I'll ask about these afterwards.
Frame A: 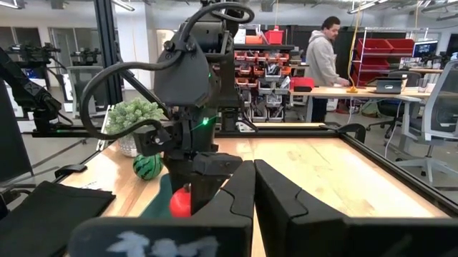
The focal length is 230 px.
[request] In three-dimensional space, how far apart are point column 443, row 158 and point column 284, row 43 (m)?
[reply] 2.10 meters
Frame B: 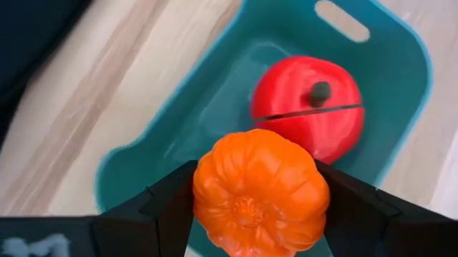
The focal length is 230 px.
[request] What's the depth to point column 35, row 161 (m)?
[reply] 0.16 meters
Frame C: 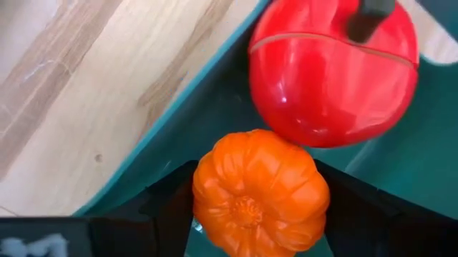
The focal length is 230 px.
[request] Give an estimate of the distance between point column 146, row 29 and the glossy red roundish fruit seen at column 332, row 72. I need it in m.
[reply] 0.11 meters
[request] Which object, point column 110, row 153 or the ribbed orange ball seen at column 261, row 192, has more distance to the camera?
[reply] Point column 110, row 153
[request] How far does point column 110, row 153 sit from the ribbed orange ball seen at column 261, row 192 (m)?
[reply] 0.09 meters
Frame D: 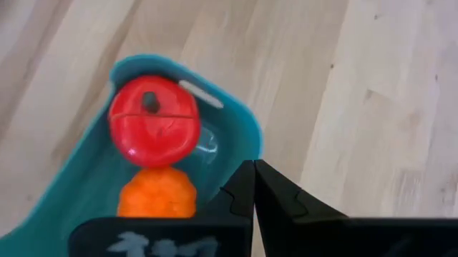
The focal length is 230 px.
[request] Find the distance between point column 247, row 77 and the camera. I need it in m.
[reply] 0.22 meters
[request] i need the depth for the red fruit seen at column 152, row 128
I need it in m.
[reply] 0.16 meters
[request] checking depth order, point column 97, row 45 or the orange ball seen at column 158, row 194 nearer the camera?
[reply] The orange ball seen at column 158, row 194
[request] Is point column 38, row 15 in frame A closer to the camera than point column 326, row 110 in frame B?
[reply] No
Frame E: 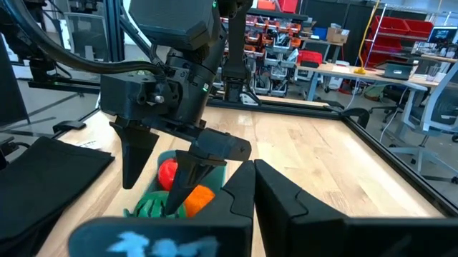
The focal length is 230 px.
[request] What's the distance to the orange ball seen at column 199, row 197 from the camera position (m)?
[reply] 0.32 meters
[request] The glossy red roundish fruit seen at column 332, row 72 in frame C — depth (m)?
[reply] 0.08 meters
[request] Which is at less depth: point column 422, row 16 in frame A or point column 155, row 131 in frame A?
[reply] Point column 155, row 131 in frame A
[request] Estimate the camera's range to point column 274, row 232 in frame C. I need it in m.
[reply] 0.09 meters
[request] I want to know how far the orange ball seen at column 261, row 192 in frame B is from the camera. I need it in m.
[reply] 0.08 meters
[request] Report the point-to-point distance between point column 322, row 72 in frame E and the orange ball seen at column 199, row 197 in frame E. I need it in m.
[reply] 2.31 meters
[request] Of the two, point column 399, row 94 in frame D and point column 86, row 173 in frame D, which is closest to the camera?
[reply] Point column 86, row 173 in frame D
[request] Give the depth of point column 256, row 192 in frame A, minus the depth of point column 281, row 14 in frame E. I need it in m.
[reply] -2.01 meters
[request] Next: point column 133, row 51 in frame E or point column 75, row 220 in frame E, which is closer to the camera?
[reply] Point column 75, row 220 in frame E
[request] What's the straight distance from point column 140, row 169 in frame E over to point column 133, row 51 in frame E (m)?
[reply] 0.54 meters
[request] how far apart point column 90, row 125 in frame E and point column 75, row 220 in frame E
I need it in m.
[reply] 0.30 meters
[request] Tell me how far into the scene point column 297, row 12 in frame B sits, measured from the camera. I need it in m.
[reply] 0.15 meters
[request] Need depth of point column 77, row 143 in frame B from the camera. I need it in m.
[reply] 0.17 meters
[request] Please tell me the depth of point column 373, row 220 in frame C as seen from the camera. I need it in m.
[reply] 0.06 meters
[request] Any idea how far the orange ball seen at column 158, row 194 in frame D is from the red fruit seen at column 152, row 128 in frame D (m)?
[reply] 0.05 meters
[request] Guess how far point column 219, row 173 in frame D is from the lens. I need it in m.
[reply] 0.20 meters
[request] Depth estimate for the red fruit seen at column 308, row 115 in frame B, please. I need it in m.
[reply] 0.12 meters
